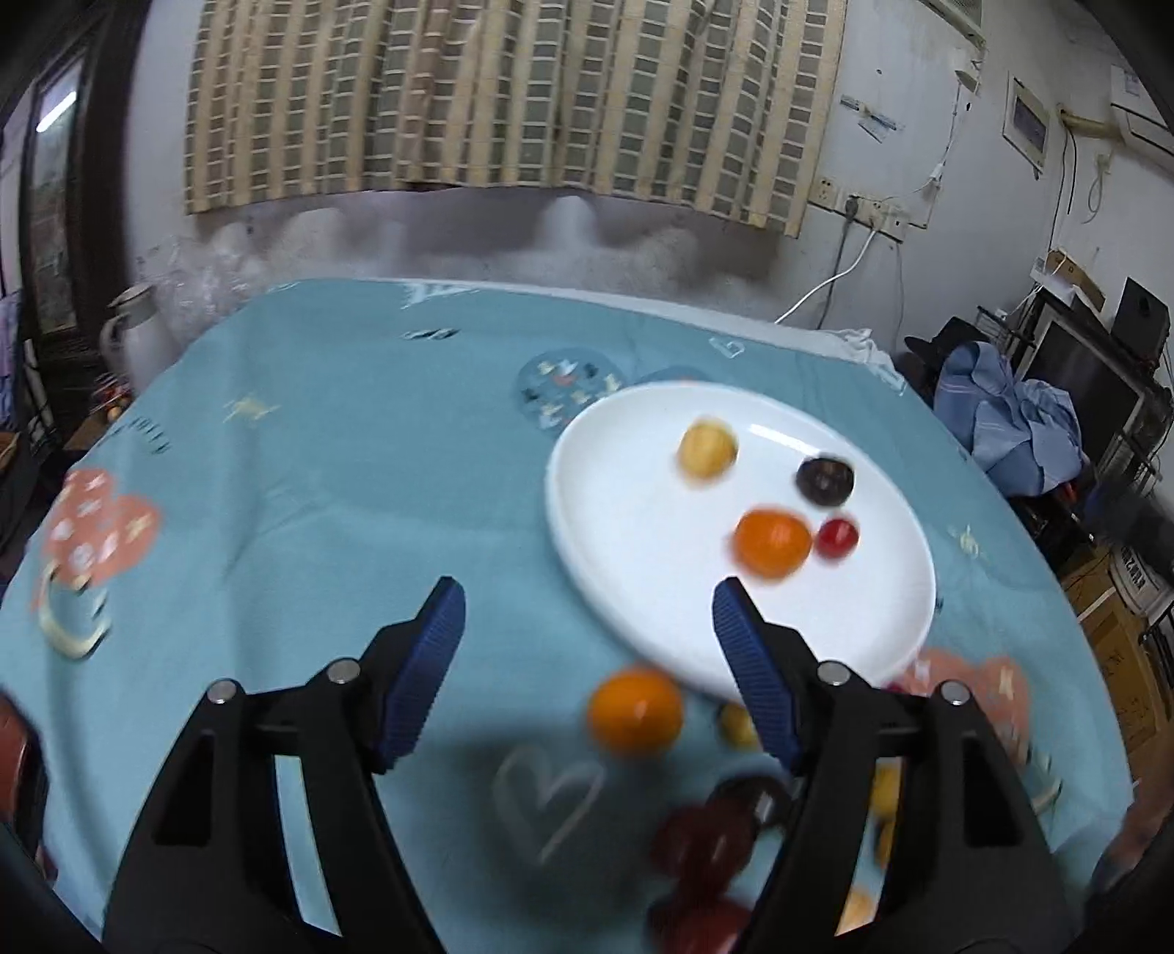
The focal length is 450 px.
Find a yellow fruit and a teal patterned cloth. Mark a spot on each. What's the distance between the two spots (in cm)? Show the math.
Yellow fruit: at (706, 450), depth: about 28.6 cm
Teal patterned cloth: at (308, 470), depth: about 25.1 cm
Offset in the image plane: about 25.7 cm
Depth offset = 28.6 - 25.1 = 3.5 cm
Total distance = sqrt(offset in the image plane^2 + depth offset^2) = sqrt(25.7^2 + 3.5^2) = 25.9 cm
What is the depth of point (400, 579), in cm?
21.1
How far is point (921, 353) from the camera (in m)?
0.938
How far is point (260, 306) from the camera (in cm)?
41.3
